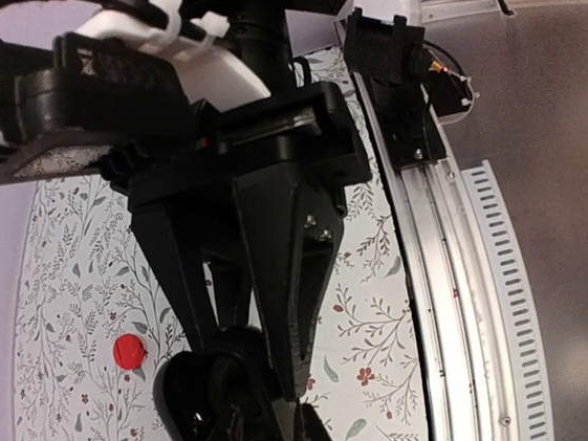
Estimate the camera's range to the red disc. Answer in centimeters. Roughly is fine.
44
Should the jaws be shifted right to match up with the red disc? Reply YES or NO.
NO
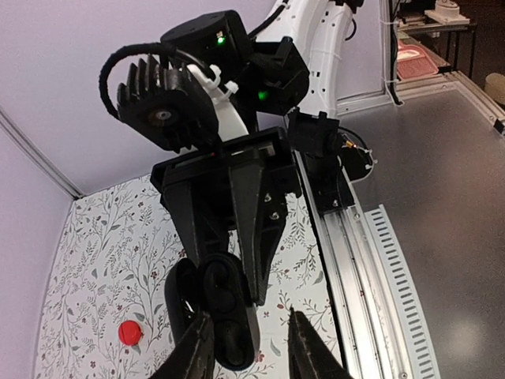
Estimate the camera's range to the red disc. Answer in centimeters. Roughly is fine.
41
Should the jaws be shifted right to match up with the red disc? Reply YES or NO.
NO
